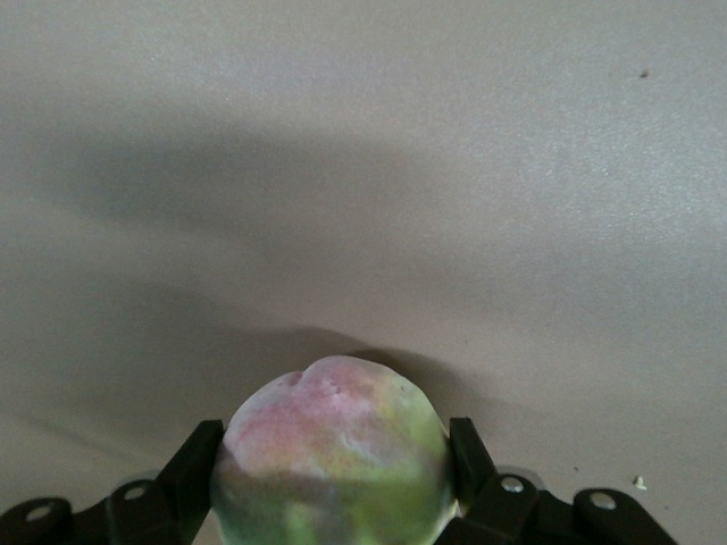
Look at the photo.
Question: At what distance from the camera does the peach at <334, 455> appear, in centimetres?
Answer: 11.0 cm

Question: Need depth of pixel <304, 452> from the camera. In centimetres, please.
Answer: 11.1 cm

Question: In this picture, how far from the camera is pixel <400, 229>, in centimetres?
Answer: 15.8 cm

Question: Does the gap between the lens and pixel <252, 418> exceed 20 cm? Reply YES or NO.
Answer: NO

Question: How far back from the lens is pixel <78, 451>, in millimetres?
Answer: 194 mm

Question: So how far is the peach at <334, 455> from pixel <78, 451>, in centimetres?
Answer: 15.0 cm

